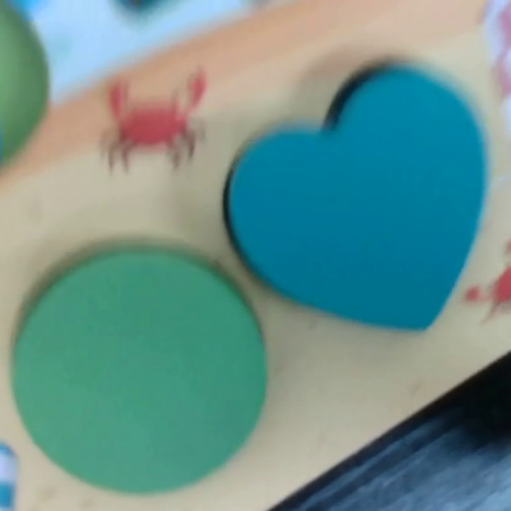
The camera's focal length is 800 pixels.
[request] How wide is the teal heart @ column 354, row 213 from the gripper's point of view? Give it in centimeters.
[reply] ~3.3 centimeters
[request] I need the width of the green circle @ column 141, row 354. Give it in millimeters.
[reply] ~33 millimeters
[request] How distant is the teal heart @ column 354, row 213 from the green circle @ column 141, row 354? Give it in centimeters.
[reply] ~3.5 centimeters
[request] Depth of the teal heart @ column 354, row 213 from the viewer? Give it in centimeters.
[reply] ~10.9 centimeters
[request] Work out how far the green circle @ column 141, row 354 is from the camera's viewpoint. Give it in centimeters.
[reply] ~10.8 centimeters
